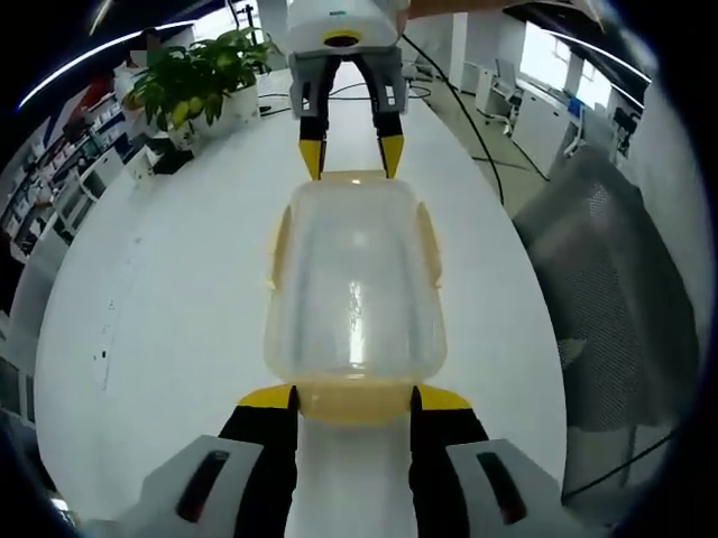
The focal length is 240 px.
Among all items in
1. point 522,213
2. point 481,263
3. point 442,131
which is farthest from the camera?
point 442,131

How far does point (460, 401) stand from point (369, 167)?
333 mm

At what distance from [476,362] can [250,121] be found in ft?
2.17

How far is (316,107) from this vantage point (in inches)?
6.32

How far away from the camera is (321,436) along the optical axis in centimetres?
15.9

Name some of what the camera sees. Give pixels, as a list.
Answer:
- clear container (353, 291)

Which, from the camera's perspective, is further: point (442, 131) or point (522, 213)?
point (442, 131)

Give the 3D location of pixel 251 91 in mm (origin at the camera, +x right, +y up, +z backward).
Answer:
(-246, 443, -394)

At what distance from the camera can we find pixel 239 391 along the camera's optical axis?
7.00 inches

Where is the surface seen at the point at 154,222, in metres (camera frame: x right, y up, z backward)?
(-0.367, 0.100, -0.308)

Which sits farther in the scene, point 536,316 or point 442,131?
point 442,131

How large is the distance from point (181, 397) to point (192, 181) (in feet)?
1.29

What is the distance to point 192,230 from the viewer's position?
0.936 feet

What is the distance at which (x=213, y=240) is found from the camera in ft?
0.89

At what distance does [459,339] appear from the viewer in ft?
0.65

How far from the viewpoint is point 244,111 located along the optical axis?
1.404 ft

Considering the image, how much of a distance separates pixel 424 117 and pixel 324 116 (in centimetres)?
42.5

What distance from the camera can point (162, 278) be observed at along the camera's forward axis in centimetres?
24.4
